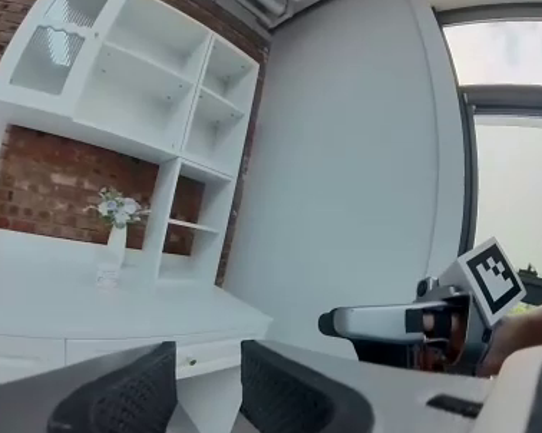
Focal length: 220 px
In terms of distance to the camera, which is greater: the surface at (218, 390) or the container near (105, 278)?
=> the surface at (218, 390)
Say which is more distant from the camera: the surface at (293, 330) or the surface at (284, 149).
=> the surface at (284, 149)
If I drew a straight line from the surface at (280, 244) to the container near (105, 278), how long would it be in inches?
=> 34.8 inches
